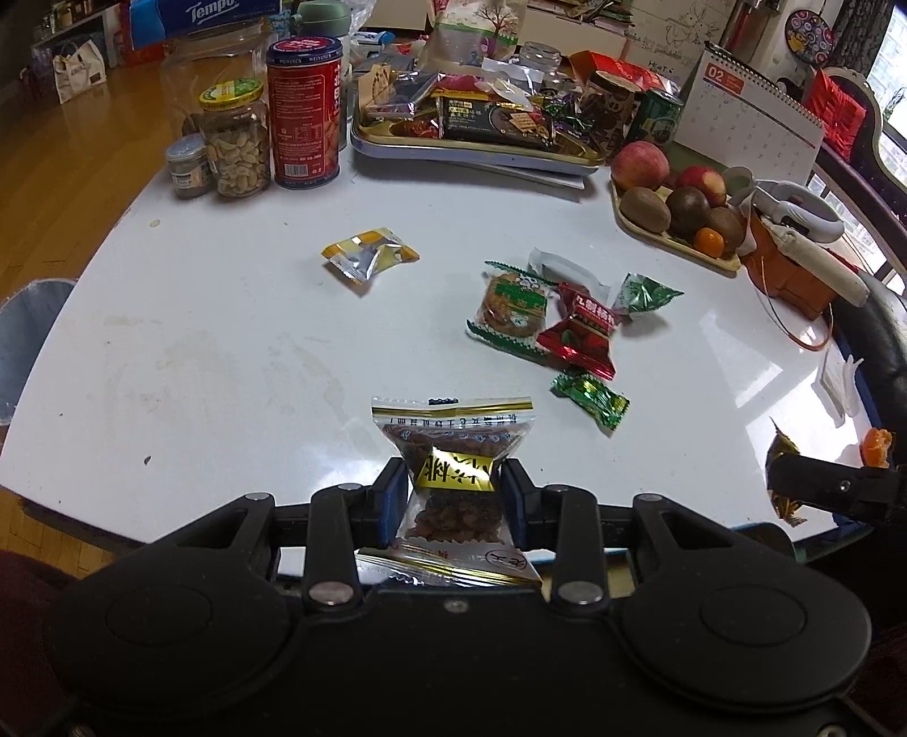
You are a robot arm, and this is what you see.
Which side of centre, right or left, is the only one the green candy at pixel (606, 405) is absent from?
left
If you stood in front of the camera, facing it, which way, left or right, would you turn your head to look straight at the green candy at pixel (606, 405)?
left
